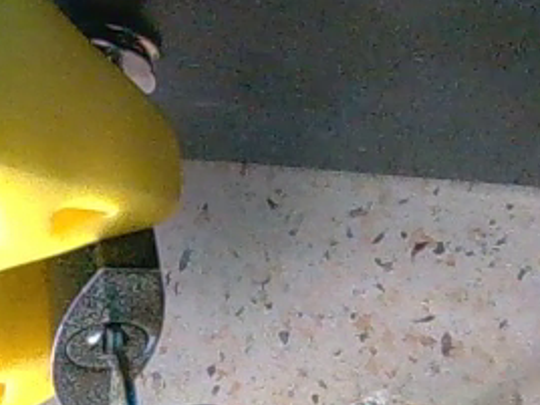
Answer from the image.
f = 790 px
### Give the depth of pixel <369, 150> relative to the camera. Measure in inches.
6in

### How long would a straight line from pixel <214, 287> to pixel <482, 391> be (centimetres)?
7cm

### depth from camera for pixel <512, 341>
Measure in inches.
5in

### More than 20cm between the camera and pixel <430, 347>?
no

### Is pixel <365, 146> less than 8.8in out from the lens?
yes

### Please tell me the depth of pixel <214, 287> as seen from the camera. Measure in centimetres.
17cm

